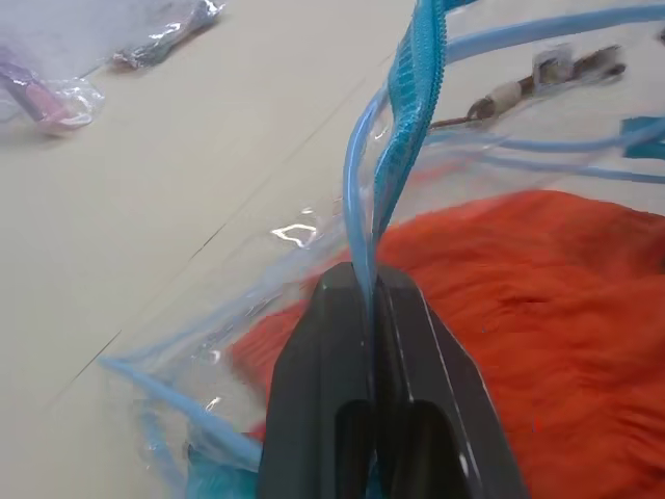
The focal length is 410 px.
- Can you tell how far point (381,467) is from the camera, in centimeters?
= 6.6
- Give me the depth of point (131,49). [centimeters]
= 53.5
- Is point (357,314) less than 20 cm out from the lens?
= Yes
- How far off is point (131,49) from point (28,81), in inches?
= 5.2
